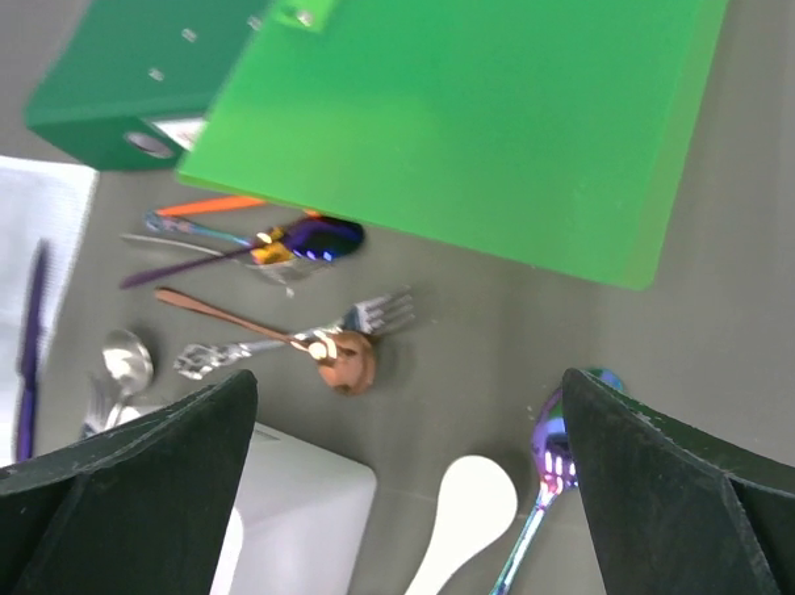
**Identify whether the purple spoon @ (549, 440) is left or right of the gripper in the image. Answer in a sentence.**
It's right for the purple spoon @ (549, 440).

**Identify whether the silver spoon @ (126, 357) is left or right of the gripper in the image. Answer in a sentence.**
It's left for the silver spoon @ (126, 357).

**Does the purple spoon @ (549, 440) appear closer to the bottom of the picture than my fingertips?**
Yes.

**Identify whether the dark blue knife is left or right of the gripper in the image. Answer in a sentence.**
It's left for the dark blue knife.

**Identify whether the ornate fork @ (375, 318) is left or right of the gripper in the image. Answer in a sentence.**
It's left for the ornate fork @ (375, 318).

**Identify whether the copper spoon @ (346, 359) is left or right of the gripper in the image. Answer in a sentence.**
It's left for the copper spoon @ (346, 359).

